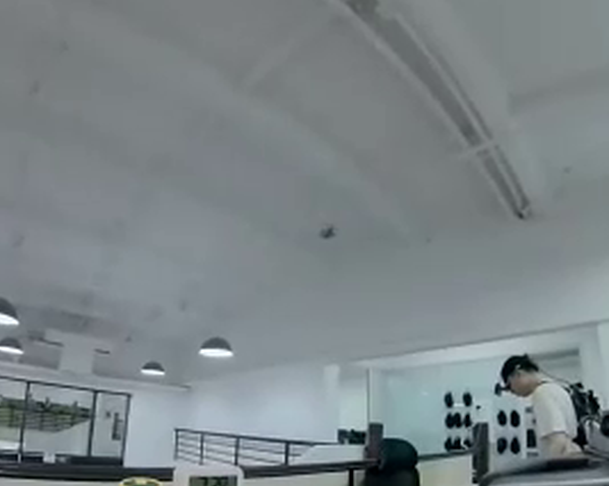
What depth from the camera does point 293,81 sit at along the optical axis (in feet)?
9.003

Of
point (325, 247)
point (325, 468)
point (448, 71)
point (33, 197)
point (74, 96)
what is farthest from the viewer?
point (325, 247)

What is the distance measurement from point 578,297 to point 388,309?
2.149m

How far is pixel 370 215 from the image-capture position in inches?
164.52

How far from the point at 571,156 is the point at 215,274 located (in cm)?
462.8

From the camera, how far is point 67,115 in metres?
2.772

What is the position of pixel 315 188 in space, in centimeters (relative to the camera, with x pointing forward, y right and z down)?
(380.8, 12.2, -58.5)

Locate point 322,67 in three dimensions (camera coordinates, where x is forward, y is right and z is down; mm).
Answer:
(2642, 148, -1330)

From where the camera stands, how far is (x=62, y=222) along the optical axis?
3904 millimetres

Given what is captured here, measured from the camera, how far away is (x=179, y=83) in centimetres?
270.3

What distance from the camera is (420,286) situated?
4174mm

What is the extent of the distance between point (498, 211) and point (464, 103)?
1.898 m

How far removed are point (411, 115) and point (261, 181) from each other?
1.597 metres

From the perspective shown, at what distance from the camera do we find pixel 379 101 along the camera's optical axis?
2.874m

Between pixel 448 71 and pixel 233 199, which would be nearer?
pixel 448 71

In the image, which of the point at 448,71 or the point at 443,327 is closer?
the point at 448,71

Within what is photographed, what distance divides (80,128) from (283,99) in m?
1.849

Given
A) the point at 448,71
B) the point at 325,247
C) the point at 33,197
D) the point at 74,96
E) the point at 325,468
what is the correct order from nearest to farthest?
the point at 325,468
the point at 448,71
the point at 74,96
the point at 33,197
the point at 325,247

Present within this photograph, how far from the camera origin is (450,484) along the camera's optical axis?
6.778 ft

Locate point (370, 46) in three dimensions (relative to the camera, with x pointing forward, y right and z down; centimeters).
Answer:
(246.4, 47.2, -141.0)

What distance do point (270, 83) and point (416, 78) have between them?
42.52 inches

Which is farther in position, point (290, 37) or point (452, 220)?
point (452, 220)

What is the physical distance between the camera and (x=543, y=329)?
309.4cm
